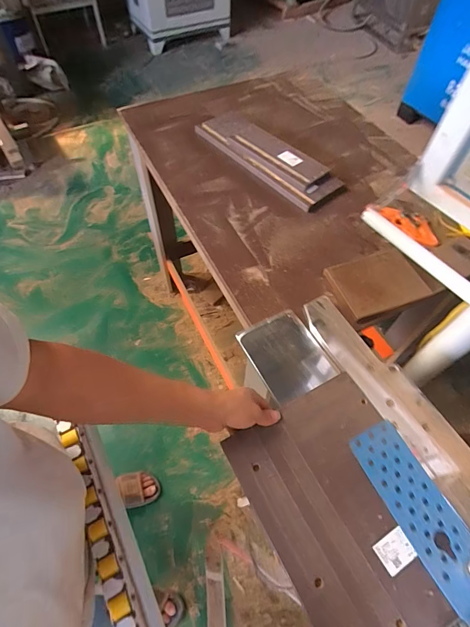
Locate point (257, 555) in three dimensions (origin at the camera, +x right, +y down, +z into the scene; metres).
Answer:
(0.052, 0.554, 0.809)

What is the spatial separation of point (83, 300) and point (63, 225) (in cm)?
54.5

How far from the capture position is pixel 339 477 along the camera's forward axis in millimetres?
546

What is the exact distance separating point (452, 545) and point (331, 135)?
1.070 m

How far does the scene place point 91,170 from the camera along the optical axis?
2.253 m

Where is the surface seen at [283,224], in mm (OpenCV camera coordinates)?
(122, -223, 887)

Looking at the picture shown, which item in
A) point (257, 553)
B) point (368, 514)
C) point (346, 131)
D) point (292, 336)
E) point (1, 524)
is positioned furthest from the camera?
point (346, 131)

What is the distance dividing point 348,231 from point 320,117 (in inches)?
20.13

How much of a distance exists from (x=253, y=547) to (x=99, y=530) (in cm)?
44.3

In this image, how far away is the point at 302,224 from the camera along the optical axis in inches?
34.91

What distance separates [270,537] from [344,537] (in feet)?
0.349

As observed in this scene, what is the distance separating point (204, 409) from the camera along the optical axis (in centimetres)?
51.5

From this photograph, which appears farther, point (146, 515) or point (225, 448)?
point (146, 515)

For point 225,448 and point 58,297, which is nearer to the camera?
point 225,448

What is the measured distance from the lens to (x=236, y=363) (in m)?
1.594

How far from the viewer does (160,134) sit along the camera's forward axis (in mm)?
1031

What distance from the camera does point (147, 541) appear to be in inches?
48.69

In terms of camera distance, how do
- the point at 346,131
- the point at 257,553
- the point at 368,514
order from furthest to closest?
the point at 346,131
the point at 257,553
the point at 368,514

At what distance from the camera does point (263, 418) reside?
1.920 ft

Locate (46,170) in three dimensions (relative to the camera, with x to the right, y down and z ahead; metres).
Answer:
(-1.132, -0.859, 2.124)

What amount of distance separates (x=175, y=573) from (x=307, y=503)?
2.989 feet

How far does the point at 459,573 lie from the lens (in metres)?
0.442
